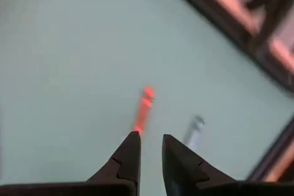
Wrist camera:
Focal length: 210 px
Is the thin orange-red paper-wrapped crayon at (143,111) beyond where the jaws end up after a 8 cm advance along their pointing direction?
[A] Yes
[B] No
A
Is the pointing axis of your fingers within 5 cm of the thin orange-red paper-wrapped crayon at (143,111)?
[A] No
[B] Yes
B
